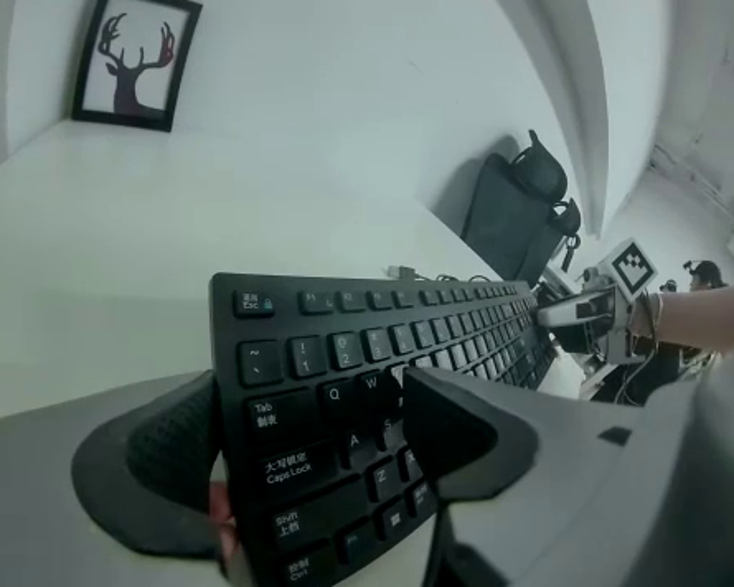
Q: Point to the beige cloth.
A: I can't find the beige cloth in this picture.
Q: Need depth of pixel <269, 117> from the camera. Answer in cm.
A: 34.1 cm
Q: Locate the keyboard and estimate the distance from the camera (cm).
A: <363, 365>, 11.6 cm
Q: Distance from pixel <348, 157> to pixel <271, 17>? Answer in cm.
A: 31.4 cm
